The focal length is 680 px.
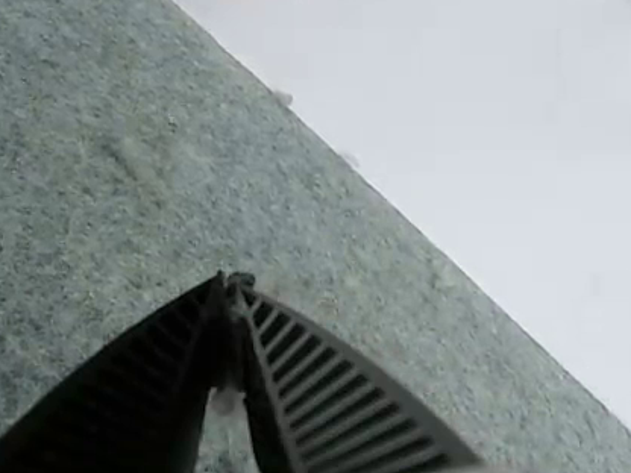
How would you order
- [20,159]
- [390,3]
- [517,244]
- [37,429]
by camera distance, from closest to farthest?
[37,429], [20,159], [390,3], [517,244]

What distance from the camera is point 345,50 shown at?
433 millimetres

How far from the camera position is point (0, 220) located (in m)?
0.24

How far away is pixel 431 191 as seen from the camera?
47.5cm

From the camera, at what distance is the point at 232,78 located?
16.63 inches

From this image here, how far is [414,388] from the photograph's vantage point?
0.37 meters

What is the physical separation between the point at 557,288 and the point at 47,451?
1.510 ft

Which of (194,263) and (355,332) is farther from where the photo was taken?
(355,332)

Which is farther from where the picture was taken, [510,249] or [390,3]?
[510,249]

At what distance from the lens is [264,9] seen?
42.8 centimetres

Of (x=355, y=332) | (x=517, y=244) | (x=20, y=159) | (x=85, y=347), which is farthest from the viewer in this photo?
(x=517, y=244)

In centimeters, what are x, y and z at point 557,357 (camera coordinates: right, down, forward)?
(17.8, 8.9, 52.8)

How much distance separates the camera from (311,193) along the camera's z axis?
1.346 ft

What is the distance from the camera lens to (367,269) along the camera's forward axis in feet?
1.33

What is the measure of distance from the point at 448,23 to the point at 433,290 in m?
0.17

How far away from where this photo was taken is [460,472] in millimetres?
81

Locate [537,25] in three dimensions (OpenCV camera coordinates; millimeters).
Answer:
(130, -124, 406)

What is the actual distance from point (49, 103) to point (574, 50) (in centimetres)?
29.8

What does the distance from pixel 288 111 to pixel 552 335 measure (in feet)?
0.83

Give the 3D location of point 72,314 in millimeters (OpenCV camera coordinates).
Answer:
(-86, 28, 237)

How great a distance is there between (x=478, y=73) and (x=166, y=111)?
19.7 centimetres

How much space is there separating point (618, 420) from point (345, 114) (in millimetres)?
313
